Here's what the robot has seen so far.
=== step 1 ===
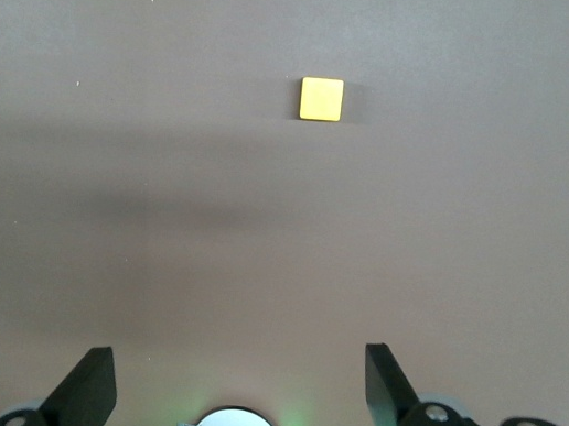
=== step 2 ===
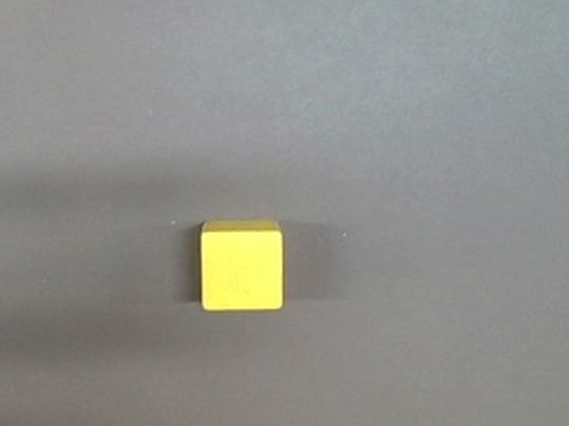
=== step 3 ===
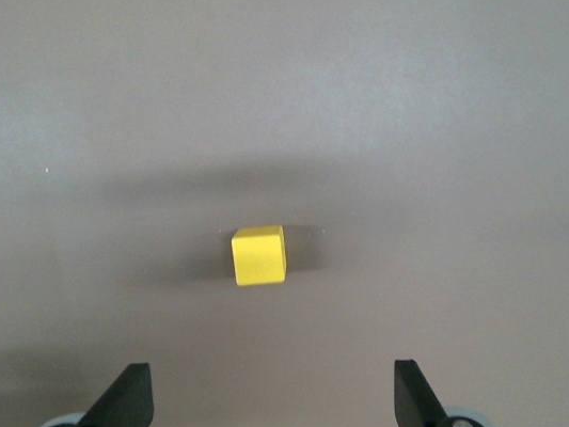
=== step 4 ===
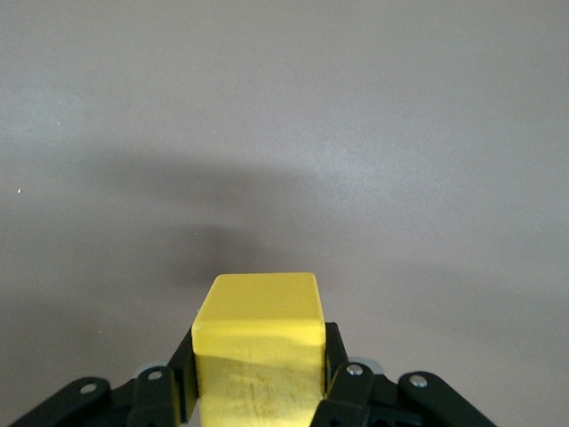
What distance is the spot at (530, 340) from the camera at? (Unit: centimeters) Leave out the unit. 33.8
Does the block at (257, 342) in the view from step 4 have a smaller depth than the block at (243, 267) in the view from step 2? yes
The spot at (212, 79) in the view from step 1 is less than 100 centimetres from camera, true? yes
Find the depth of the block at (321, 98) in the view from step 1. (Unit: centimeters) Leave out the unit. 53.0
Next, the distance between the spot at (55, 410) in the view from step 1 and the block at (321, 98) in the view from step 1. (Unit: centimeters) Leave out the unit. 47.3
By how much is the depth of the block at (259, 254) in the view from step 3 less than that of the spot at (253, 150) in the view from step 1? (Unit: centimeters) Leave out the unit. 16.5
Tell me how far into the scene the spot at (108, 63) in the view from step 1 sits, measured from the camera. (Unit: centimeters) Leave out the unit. 56.0
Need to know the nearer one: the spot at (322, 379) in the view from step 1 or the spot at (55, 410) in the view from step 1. spot at (55, 410) in the view from step 1
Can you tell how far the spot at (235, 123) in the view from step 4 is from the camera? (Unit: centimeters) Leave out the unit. 31.2
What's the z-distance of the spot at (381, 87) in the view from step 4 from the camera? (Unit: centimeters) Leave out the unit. 30.8
